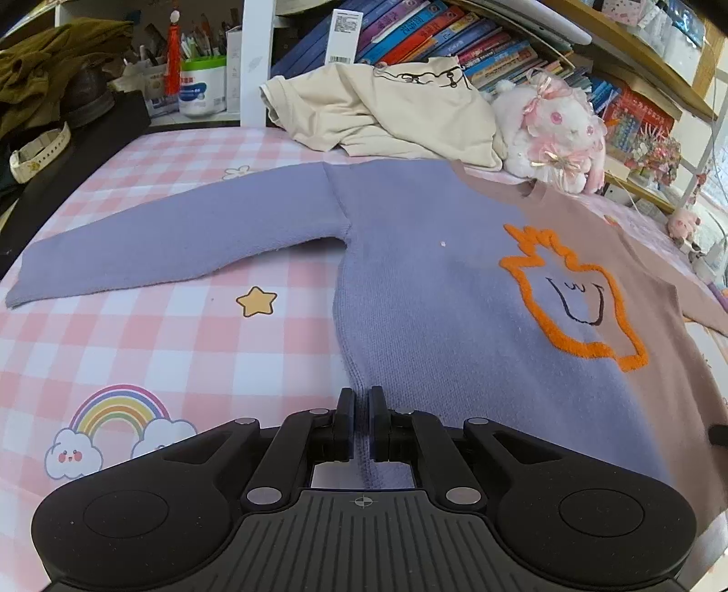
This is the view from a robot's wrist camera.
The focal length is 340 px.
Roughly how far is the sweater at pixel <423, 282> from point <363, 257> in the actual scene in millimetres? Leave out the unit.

44

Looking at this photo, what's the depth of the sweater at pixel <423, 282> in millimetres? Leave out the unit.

226

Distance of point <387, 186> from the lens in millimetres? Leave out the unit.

313

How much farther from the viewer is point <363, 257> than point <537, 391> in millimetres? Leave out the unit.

53

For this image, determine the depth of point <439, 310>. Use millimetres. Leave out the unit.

211

